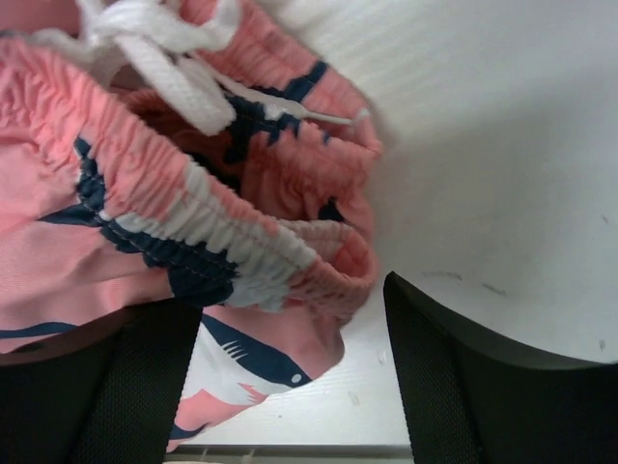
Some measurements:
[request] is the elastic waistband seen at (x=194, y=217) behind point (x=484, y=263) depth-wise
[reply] No.
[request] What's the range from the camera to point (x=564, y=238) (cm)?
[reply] Approx. 13.7cm.
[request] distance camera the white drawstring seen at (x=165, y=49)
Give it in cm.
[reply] Approx. 10.0cm.
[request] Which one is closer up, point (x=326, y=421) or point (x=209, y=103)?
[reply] Point (x=209, y=103).
